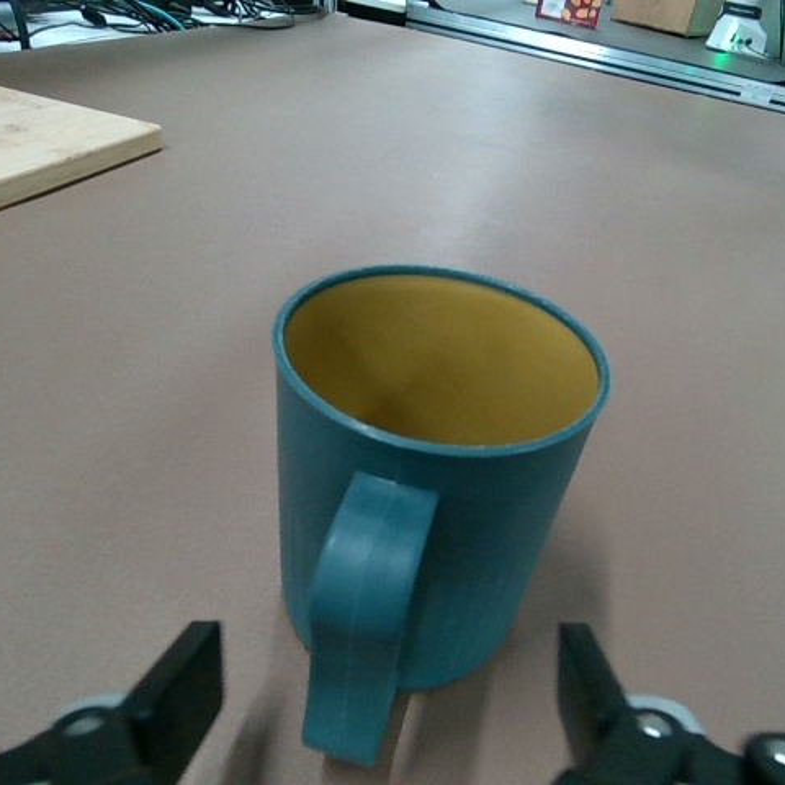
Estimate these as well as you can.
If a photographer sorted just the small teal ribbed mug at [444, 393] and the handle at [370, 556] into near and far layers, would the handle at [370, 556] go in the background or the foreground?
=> The foreground
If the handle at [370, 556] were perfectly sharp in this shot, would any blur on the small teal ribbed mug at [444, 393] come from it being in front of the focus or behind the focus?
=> Behind the focus
